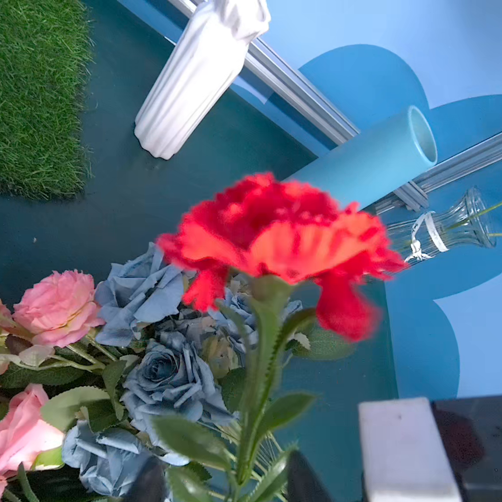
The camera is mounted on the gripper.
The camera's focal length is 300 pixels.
### To approach the blue vase from the side facing the pink bloom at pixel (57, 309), do I come in from the right or left, in the camera view?
left

### Moving rightward in the image from the pink bloom, is the gripper heading away from or toward the blue vase?
toward

### In a depth map where nearer surfaces are rendered brighter, which of the blue vase or the pink bloom would appear brighter?
the pink bloom

### Would a camera move just long enough to touch the blue vase be too short to touch the pink bloom?
no

